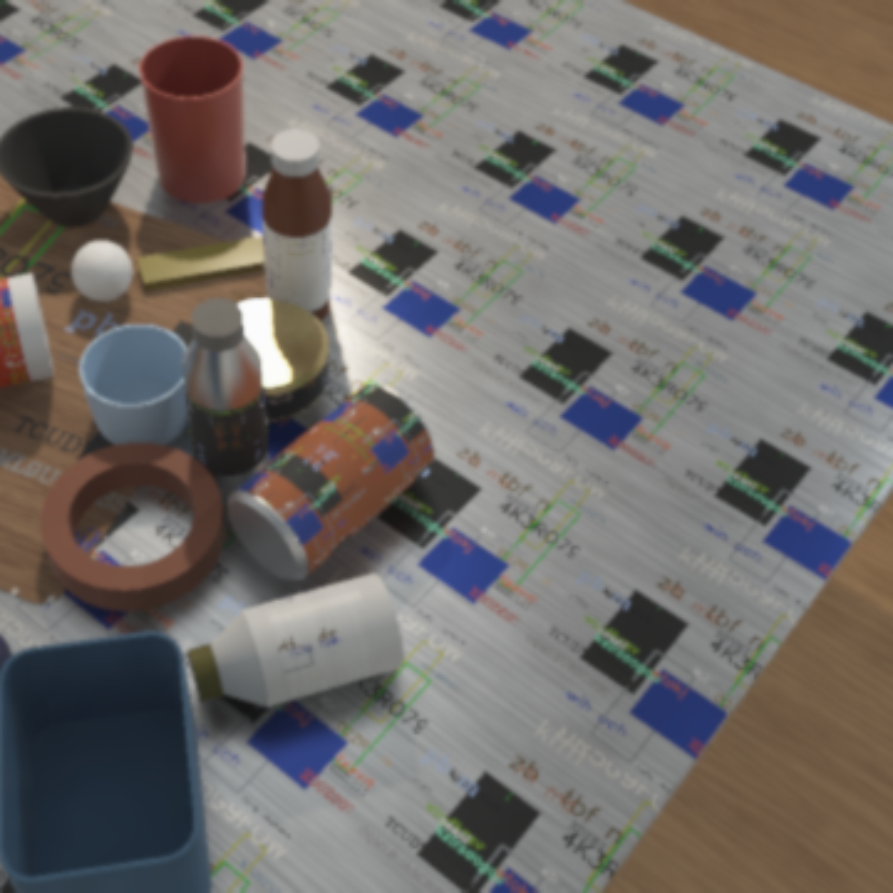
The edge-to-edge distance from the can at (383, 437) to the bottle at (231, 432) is 19 mm.
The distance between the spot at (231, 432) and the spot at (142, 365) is 122 mm.
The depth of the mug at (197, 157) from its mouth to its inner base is 97 mm.
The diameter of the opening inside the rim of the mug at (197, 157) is 71 mm.
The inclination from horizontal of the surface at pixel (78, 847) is 0 deg.
